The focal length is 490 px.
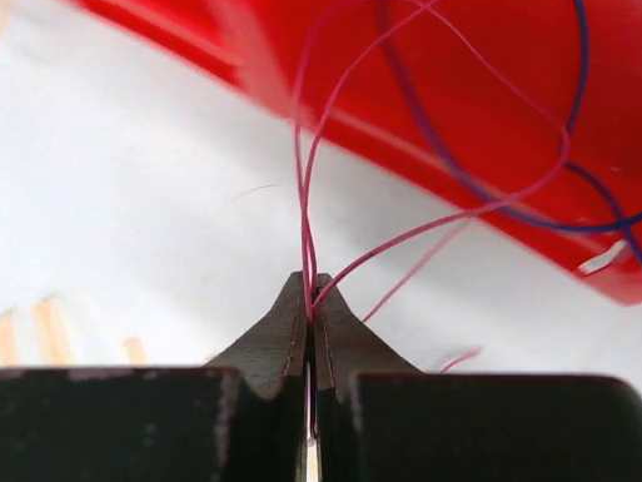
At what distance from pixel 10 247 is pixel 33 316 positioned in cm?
5.6

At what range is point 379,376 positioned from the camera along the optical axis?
0.114 feet

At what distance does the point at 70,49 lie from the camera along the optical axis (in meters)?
0.266

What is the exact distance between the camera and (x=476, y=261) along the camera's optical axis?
18.7cm

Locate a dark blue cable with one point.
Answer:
(583,51)

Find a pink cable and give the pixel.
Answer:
(303, 177)

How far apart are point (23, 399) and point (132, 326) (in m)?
0.298

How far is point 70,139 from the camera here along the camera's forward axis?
0.289m

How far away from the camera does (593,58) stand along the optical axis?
0.145m

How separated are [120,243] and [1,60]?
141 millimetres

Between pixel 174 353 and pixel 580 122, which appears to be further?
pixel 174 353

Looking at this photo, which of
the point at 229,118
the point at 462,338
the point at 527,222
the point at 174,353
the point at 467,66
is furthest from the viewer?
the point at 174,353

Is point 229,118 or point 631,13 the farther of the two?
point 229,118

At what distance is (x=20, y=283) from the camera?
369 millimetres

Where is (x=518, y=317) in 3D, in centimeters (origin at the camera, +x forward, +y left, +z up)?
(18.5, -7.4, -2.9)

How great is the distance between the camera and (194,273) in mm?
267

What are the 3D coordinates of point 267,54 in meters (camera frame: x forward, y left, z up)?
(0.134, 0.015, 0.052)

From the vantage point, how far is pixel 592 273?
130 mm

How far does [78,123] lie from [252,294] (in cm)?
14.7
